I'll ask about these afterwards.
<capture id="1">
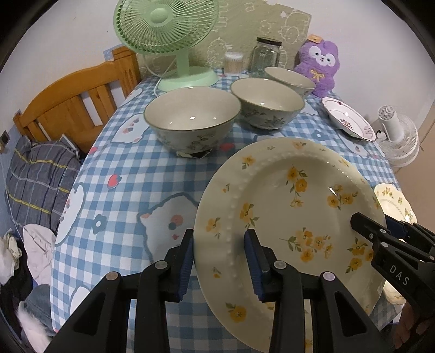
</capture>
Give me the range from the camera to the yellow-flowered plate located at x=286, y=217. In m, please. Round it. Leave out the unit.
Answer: 0.15
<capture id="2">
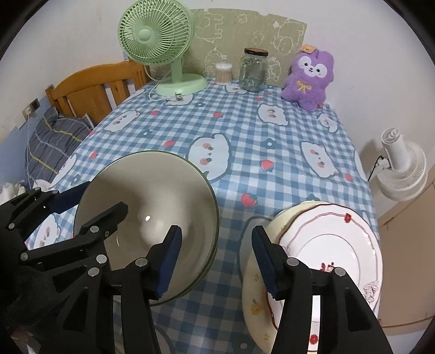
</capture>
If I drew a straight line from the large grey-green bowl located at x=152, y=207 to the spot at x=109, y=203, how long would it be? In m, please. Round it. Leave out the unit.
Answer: 0.05
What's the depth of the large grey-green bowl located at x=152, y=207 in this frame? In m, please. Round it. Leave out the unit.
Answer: 0.16
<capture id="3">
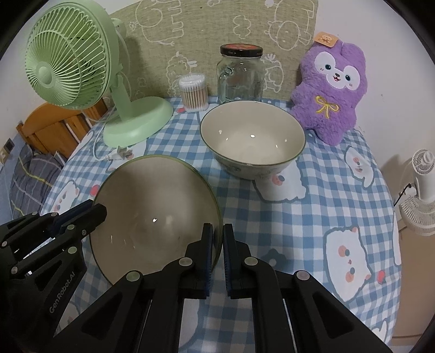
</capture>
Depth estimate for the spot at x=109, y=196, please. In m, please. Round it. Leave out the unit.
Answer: 0.14
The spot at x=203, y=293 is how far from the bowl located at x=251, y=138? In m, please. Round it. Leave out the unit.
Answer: 0.20
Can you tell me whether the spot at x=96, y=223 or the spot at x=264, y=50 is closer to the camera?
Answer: spot at x=96, y=223
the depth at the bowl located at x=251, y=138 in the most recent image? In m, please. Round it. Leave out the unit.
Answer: 0.22
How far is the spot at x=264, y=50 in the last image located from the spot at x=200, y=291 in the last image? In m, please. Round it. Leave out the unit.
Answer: 0.38
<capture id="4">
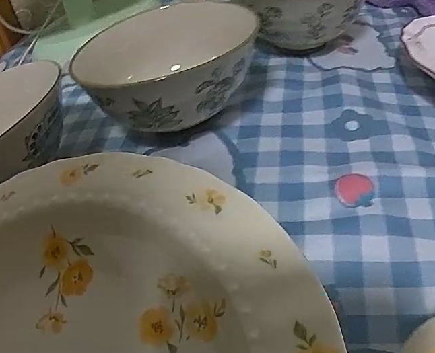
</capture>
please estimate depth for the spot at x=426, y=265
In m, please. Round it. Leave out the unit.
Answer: 0.18
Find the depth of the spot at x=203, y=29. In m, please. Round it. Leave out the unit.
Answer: 0.30
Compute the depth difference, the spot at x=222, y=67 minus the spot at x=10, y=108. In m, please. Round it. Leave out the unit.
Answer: -0.06
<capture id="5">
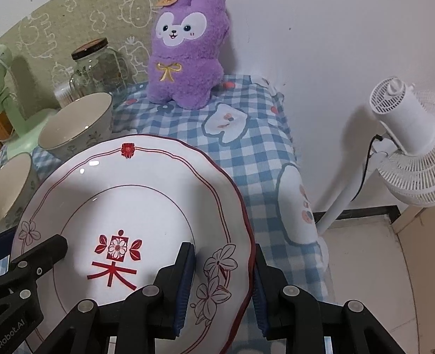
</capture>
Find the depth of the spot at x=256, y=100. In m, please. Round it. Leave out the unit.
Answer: 0.35
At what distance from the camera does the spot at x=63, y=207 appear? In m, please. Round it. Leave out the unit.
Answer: 0.14
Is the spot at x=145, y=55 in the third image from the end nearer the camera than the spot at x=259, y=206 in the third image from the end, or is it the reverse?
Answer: spot at x=259, y=206 in the third image from the end
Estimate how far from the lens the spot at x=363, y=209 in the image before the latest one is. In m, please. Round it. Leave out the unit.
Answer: 0.22
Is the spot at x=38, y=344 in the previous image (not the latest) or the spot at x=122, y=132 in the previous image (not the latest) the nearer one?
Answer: spot at x=38, y=344 in the previous image (not the latest)
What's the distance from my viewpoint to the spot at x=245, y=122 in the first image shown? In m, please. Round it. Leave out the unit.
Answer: 0.29
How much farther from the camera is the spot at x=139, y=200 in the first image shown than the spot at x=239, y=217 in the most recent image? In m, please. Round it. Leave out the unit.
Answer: 0.09
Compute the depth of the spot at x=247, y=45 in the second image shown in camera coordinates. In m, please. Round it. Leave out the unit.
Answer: 0.39
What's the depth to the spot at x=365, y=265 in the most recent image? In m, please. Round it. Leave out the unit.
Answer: 0.80
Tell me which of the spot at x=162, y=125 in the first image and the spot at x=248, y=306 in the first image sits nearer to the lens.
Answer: spot at x=248, y=306 in the first image
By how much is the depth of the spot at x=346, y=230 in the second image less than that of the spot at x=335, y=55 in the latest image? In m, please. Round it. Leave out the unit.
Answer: 0.21
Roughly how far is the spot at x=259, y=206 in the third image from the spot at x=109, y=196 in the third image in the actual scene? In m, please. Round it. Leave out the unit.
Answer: 0.17
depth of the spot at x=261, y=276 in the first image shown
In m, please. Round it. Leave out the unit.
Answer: 0.07
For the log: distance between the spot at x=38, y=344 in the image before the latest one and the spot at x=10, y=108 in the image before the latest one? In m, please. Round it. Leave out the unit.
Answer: 0.21
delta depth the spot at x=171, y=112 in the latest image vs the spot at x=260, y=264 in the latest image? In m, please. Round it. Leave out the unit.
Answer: 0.25
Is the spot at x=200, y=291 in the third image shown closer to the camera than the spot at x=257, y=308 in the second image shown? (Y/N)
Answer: Y
